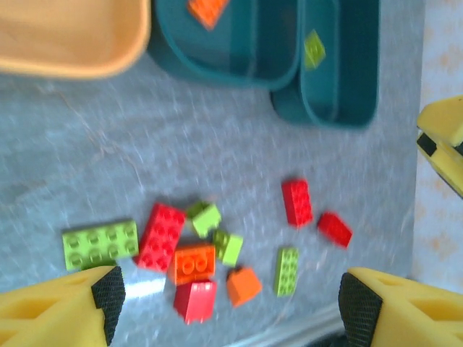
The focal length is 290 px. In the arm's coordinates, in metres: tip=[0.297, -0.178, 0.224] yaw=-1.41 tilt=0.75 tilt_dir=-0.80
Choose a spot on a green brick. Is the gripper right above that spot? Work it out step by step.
Green brick: pixel (90, 247)
Going straight down, the gripper lands at: (96, 204)
Gap right in the image ≈ -0.008 m
Gap up in the image ≈ -0.037 m
Image right, in the arm's axes = (cos(yaw), sin(yaw)) = (cos(-1.41), sin(-1.41)) = (0.160, -0.987)
Image up, in the arm's axes = (-sin(yaw), cos(yaw)) = (0.987, 0.160)
Move = gap right × image right + gap up × image up = -0.008 × (0.160, -0.987) + (-0.037) × (0.987, 0.160) = (-0.038, 0.002) m
Goal = tip + move = (0.297, -0.178) + (-0.038, 0.002) = (0.259, -0.176) m
Length of the move = √((-0.038)² + 0.002²) = 0.038 m
Lined up (within 0.02 m)? 0.038 ≥ 0.02, so no
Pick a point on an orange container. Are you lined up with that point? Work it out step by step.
Orange container: pixel (69, 39)
Going straight down, the gripper lands at: (96, 204)
Gap right in the image ≈ -0.017 m
Gap up in the image ≈ 0.147 m
Image right, in the arm's axes = (cos(yaw), sin(yaw)) = (cos(-1.41), sin(-1.41)) = (0.160, -0.987)
Image up, in the arm's axes = (-sin(yaw), cos(yaw)) = (0.987, 0.160)
Move = gap right × image right + gap up × image up = -0.017 × (0.160, -0.987) + 0.147 × (0.987, 0.160) = (0.142, 0.040) m
Goal = tip + move = (0.297, -0.178) + (0.142, 0.040) = (0.439, -0.138) m
Length of the move = √(0.142² + 0.040²) = 0.148 m
Lined up (within 0.02 m)? 0.148 ≥ 0.02, so no
